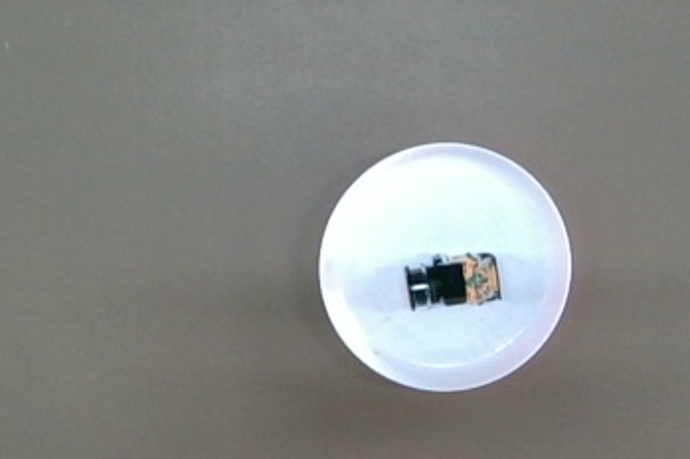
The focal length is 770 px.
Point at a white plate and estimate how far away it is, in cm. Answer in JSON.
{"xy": [435, 198], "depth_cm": 56.8}
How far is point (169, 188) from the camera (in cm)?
57.6
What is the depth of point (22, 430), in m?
0.60
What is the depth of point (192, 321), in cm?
59.0
